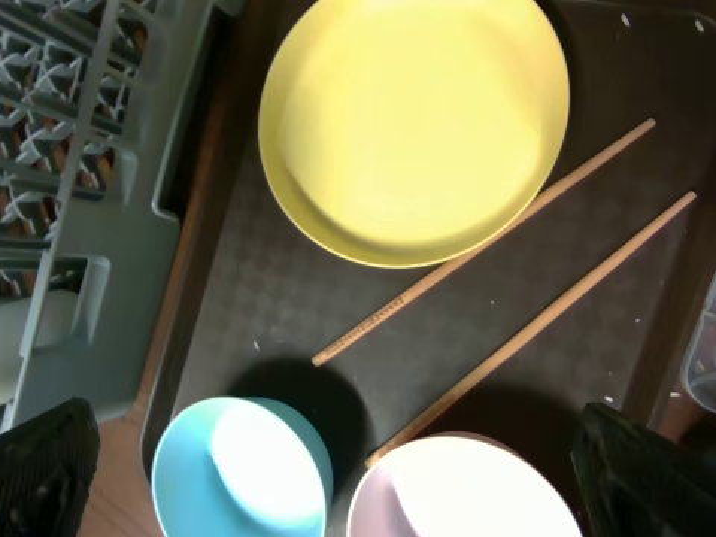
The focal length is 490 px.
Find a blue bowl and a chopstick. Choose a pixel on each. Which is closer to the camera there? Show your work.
Blue bowl: pixel (242, 482), depth ≈ 33.7 cm
Chopstick: pixel (528, 333), depth ≈ 27.6 cm
Depths: 27.6 < 33.7
Closer to the camera: chopstick
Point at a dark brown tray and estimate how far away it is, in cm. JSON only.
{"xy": [269, 291], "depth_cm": 33.4}
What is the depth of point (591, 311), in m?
0.267
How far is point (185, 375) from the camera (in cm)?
35.6
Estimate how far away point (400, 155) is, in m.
0.304
